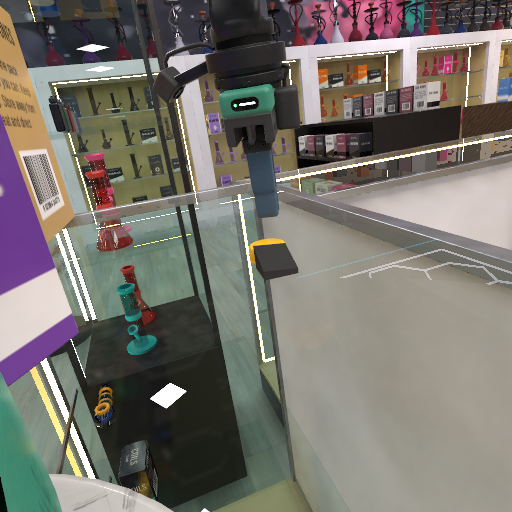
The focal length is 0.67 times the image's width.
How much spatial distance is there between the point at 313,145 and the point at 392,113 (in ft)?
2.083

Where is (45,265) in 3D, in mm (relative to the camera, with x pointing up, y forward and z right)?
(-5, 196, -117)

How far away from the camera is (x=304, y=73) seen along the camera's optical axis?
13.725 ft

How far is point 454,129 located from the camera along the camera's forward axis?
2299 millimetres

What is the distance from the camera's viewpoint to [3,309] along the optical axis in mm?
173

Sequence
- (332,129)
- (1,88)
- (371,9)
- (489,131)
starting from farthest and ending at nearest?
1. (371,9)
2. (489,131)
3. (332,129)
4. (1,88)

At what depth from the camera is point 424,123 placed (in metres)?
2.211

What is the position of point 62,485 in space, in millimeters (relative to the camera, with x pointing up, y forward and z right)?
(-44, 68, -37)

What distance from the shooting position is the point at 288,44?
454.4cm

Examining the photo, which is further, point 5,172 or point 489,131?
point 489,131

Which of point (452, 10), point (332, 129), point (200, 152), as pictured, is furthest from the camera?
point (452, 10)

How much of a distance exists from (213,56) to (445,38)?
19.020ft

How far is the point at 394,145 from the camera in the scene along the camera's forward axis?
2.185 meters

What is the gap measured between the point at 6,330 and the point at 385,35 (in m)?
5.504

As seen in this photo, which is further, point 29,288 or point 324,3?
point 324,3

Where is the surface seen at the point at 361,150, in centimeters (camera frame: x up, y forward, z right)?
(70.0, 232.9, 70.0)

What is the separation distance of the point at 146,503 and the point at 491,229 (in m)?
1.326

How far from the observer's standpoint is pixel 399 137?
2.180 meters

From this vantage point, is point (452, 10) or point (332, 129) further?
point (452, 10)

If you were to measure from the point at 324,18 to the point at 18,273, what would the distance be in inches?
216.67

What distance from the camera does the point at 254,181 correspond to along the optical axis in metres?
0.290

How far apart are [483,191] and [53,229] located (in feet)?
3.764

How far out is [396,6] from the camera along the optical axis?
4.869 meters
